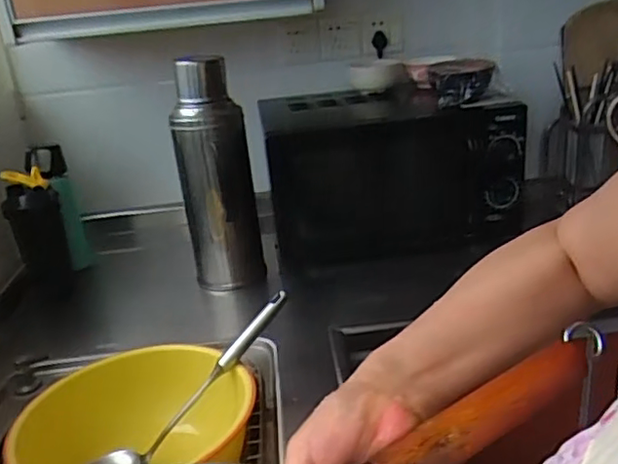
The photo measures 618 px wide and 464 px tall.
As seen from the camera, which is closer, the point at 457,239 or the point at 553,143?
the point at 457,239

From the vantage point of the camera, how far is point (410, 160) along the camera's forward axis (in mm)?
1095

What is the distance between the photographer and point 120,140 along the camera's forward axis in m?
1.610

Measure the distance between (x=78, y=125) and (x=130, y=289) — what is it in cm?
48.4

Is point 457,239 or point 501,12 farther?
point 501,12

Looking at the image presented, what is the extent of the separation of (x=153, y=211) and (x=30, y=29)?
1.596 feet

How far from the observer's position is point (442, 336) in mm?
425

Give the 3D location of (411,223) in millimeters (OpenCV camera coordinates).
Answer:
(194, -16, 1155)

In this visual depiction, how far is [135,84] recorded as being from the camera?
1368 mm

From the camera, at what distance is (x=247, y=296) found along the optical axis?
1138 mm

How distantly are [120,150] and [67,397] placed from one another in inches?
36.44

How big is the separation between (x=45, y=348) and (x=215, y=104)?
578 mm

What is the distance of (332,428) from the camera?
369 mm

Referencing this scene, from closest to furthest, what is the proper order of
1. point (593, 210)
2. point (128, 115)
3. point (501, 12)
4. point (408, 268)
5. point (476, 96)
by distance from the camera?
point (593, 210)
point (476, 96)
point (408, 268)
point (501, 12)
point (128, 115)

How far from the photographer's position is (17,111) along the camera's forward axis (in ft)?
4.454

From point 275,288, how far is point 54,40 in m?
0.621

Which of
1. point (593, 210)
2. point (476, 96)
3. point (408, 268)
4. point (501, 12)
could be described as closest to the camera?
point (593, 210)

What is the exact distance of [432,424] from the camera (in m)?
0.371

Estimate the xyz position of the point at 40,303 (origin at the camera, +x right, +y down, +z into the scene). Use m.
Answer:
(-0.511, 0.136, 1.164)

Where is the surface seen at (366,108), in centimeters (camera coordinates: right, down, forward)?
(11.3, -24.5, 121.4)

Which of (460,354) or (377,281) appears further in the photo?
(377,281)

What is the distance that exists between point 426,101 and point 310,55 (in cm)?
26.8

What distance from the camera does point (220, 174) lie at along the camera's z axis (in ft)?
3.513
